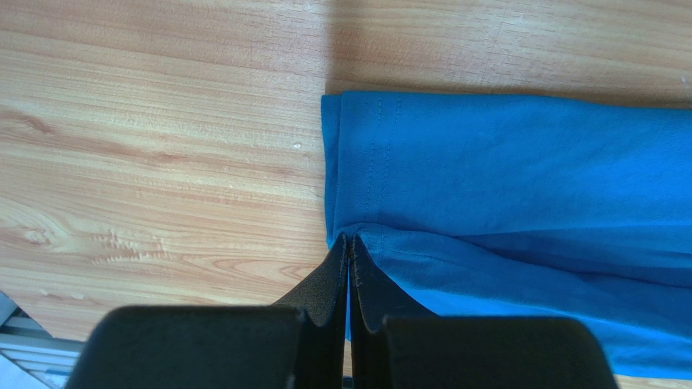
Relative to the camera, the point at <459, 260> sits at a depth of 17.0 centimetres.
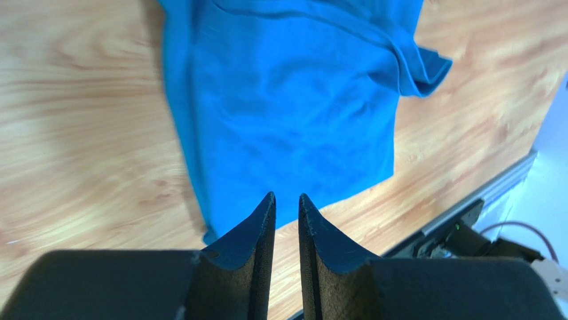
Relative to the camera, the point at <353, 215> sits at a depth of 35.8 centimetres.
